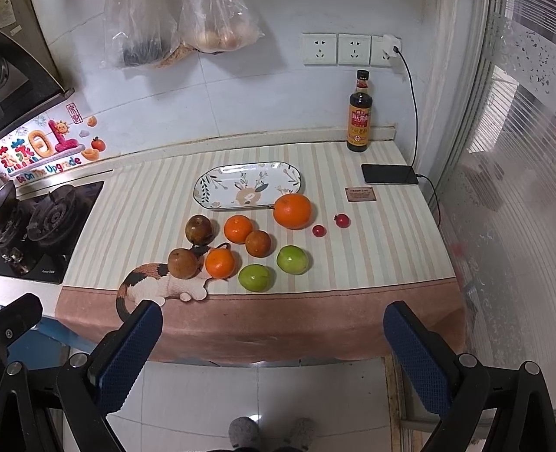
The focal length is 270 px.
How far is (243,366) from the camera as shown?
1.12 metres

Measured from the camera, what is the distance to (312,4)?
0.47 meters

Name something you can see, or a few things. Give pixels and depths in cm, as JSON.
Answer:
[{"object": "charging phone", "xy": [389, 174], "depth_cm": 68.3}, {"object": "empty oval patterned plate", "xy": [247, 185], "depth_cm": 69.8}, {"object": "sauce bottle", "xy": [359, 118], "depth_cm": 66.4}, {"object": "small card", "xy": [360, 194], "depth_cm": 65.5}]

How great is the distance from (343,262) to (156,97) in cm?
66.9

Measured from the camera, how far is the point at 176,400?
1.02m

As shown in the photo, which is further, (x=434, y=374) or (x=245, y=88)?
(x=245, y=88)

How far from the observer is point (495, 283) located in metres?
0.46

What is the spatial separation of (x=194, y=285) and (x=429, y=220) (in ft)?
1.86

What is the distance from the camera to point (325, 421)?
3.072ft

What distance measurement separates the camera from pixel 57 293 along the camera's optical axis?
0.54 meters

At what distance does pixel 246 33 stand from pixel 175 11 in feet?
0.62

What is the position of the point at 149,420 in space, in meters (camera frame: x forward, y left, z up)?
(0.946, 0.622, -0.950)

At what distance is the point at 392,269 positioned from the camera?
0.52 meters

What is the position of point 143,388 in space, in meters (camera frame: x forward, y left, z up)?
(1.044, 0.672, -0.820)

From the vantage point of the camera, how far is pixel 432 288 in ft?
1.59

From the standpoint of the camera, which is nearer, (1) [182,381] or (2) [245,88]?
(2) [245,88]

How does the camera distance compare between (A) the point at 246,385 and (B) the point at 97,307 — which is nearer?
(B) the point at 97,307

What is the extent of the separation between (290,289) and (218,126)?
1.736 ft
